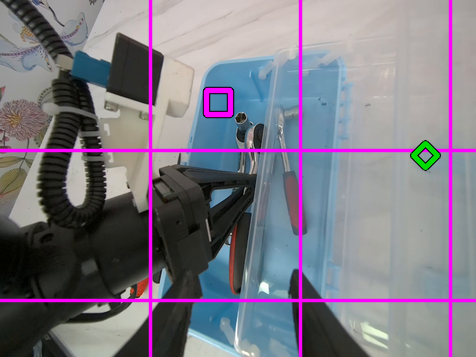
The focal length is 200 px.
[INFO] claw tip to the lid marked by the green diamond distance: 232mm
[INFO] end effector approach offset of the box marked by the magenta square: 217mm
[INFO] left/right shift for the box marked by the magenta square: Left 25mm
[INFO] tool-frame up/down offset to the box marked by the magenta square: Up 41mm
